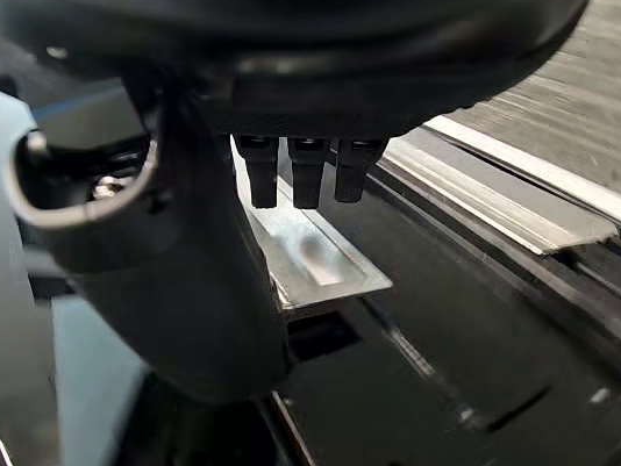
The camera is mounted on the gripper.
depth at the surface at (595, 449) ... 125 mm
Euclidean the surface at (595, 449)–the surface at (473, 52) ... 149 mm
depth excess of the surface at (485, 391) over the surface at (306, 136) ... 54 mm
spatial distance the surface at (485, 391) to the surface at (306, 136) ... 111 mm
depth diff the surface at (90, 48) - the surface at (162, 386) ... -49 mm
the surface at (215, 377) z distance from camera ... 69 mm
